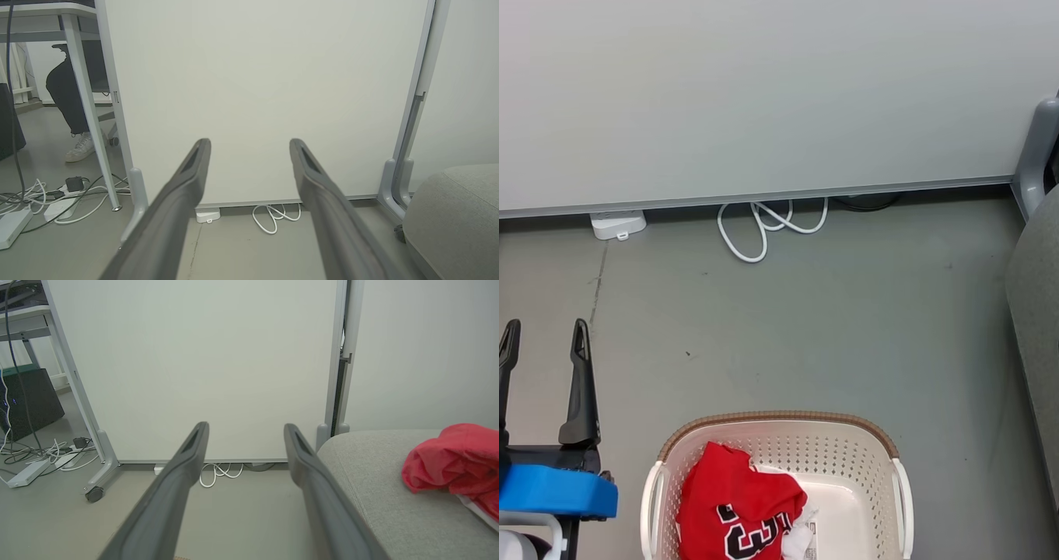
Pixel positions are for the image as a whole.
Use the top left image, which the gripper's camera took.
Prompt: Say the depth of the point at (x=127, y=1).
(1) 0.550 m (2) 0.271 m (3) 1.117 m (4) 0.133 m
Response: (1)

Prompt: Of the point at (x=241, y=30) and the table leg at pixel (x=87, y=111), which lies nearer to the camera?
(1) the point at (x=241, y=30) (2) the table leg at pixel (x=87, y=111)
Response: (1)

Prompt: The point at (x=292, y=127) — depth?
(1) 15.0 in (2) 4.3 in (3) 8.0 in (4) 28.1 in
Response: (4)

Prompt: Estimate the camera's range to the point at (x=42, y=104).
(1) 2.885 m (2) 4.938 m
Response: (1)

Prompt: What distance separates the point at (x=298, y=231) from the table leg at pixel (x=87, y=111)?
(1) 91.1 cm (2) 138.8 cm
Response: (1)

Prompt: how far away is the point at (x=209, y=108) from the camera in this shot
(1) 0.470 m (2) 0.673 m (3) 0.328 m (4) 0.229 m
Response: (2)

